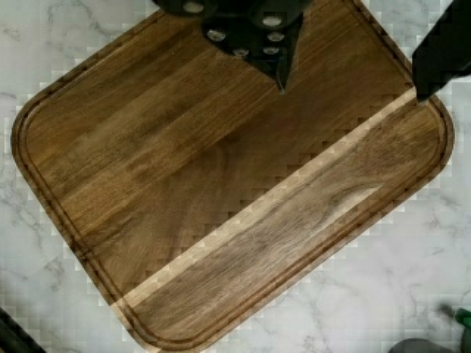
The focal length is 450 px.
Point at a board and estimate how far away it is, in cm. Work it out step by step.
Position in the image: (225, 191)
Endpoints: (76, 253), (384, 33)
Apparent size = √((384 - 76)² + (253 - 33)²) = 379 px
Actual size ≈ 39.3 cm
Depth = focal length · actual size / apparent size = 450 · 39.3 / 379 = 46.7 cm
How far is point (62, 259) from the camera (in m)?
0.47
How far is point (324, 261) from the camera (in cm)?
46.3
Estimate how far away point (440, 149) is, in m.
0.48
